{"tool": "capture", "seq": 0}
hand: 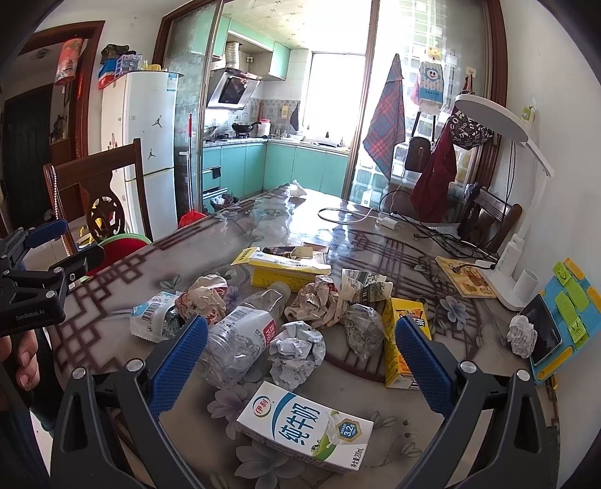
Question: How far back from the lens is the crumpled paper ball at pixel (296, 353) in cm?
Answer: 21.0cm.

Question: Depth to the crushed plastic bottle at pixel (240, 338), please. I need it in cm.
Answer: 20.3cm.

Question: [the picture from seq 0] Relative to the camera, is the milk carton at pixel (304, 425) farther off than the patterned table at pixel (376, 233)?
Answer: No.

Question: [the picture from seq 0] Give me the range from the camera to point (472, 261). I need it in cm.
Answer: 55.0cm.

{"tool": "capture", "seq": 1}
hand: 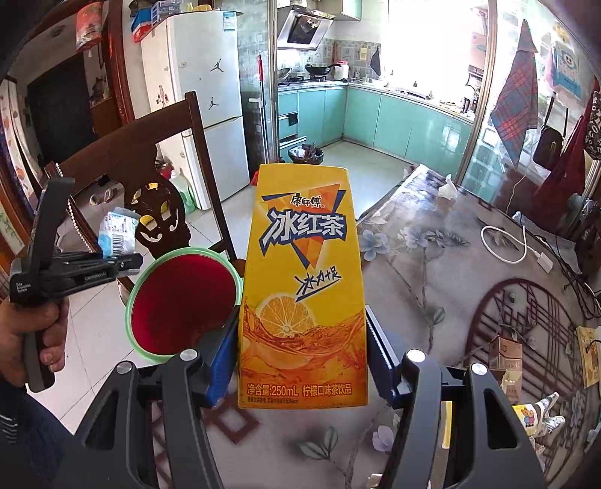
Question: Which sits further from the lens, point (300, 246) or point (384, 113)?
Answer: Point (384, 113).

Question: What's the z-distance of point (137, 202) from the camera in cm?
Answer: 44.9cm.

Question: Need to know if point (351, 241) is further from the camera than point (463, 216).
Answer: No.

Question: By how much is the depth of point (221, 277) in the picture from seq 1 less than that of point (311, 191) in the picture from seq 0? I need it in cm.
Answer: 40.0cm.

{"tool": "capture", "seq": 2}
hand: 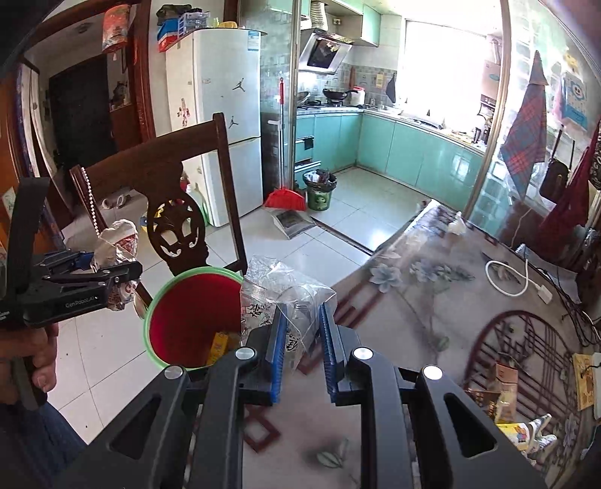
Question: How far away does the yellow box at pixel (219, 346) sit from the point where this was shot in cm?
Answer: 51.5cm.

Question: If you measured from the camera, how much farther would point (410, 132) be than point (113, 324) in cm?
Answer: 104.8cm.

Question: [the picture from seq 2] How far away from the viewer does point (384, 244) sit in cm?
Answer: 45.6cm.

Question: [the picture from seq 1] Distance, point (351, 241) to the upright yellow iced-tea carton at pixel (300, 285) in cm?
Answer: 3.4cm.

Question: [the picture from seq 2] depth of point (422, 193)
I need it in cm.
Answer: 233.9cm.

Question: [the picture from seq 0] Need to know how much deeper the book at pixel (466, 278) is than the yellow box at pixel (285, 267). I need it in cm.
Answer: 12.9cm.

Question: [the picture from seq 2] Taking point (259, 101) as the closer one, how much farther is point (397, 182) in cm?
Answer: 115.3cm.

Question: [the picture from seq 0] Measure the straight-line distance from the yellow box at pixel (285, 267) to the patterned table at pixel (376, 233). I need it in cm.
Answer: 36.2cm.

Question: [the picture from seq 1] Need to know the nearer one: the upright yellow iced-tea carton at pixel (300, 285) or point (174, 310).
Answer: The upright yellow iced-tea carton at pixel (300, 285).

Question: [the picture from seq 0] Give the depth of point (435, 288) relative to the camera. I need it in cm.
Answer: 41.5cm.

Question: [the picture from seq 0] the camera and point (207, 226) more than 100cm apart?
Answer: No.

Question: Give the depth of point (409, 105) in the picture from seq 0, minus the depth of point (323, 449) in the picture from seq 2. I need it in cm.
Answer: 73.8cm.

